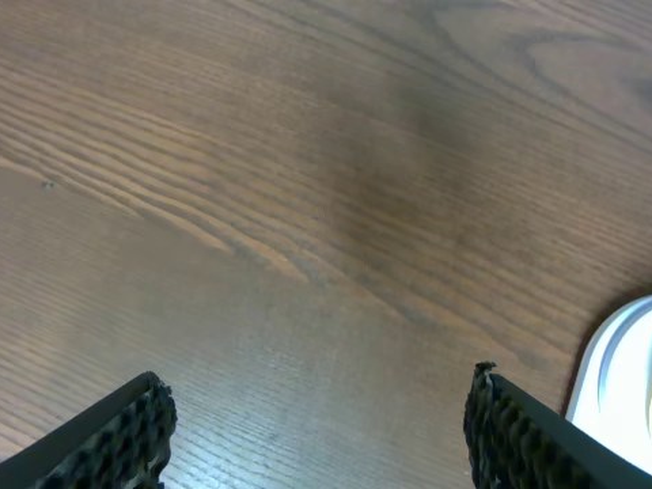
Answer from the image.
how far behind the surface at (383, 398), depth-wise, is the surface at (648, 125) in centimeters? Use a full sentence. The front-to-back separation from the surface at (383, 398) back to the surface at (648, 125) is 5.1 cm.
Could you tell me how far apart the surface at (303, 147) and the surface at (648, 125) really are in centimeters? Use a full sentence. The 3D distance between the surface at (303, 147) and the surface at (648, 125) comes to 28.0 cm.
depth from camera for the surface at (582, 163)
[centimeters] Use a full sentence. The z-distance from the camera to the surface at (582, 163) is 34.9 cm.
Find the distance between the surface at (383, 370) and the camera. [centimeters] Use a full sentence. The surface at (383, 370) has a depth from the camera of 31.0 cm.
